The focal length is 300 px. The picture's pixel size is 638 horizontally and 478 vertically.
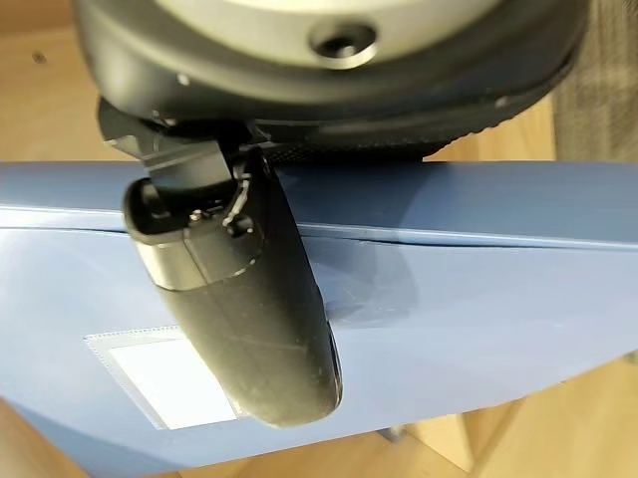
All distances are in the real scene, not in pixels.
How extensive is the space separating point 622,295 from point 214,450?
0.229 m

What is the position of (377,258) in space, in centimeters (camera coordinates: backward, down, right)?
(-9.0, 0.3, 1.7)

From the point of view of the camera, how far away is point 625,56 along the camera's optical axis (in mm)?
434

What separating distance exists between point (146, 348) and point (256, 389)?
78mm

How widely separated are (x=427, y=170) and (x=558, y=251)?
0.045m

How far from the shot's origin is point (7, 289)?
10.2cm

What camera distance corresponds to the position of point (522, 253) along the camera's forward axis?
8.7cm

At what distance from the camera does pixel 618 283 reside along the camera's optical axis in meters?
0.094

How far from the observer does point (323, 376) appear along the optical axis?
7.8cm

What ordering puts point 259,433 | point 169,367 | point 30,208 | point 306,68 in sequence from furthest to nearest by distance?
point 259,433 → point 169,367 → point 30,208 → point 306,68

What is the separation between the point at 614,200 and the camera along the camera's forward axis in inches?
3.64

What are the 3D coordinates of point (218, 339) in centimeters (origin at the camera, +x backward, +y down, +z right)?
(-6.1, 1.8, -2.0)

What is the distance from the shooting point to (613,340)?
11.6 cm

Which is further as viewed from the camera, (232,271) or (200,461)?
(200,461)

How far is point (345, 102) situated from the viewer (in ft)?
0.157

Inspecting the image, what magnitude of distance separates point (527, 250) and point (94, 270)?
0.132 metres

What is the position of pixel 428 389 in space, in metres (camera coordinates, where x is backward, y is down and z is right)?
(-0.161, 0.076, 0.058)

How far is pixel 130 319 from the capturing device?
11.2 cm

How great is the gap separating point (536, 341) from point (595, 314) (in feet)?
0.075

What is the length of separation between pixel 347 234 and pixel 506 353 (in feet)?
0.321

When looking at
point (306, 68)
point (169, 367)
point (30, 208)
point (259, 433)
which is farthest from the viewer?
point (259, 433)

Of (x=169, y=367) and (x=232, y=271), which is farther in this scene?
(x=169, y=367)

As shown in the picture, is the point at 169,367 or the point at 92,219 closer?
the point at 92,219
